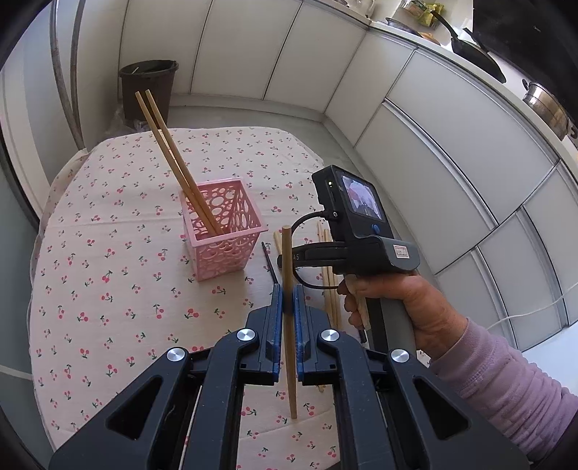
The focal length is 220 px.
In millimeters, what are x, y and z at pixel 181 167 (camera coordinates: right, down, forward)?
(-105, -66, 193)

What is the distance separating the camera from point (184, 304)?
24.2 cm

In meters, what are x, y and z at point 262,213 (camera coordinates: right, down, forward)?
(-0.043, -0.034, 0.364)

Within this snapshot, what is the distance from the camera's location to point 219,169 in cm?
38.3

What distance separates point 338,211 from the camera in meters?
0.202

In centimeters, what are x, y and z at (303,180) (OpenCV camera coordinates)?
(3.0, -10.9, 44.2)

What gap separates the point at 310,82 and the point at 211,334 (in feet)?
4.231

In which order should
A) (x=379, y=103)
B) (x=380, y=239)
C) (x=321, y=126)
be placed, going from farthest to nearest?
(x=321, y=126), (x=379, y=103), (x=380, y=239)

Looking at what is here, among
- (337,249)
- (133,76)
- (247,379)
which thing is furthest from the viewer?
(133,76)

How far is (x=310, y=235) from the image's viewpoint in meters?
0.375

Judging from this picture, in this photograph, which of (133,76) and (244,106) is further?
(244,106)

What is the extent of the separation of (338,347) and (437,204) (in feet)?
2.726

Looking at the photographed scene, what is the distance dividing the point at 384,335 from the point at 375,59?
1218 millimetres

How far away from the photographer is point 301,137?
112.1cm

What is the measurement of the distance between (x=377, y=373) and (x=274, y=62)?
125.2cm

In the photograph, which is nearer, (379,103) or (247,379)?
(247,379)

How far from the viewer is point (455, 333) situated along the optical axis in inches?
6.11

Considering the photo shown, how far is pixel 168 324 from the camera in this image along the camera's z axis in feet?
0.722

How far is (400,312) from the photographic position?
0.170 meters

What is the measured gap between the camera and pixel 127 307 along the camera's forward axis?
0.209 metres

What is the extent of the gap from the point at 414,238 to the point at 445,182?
260 mm

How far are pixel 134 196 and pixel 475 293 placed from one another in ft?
3.139

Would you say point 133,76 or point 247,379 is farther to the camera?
point 133,76
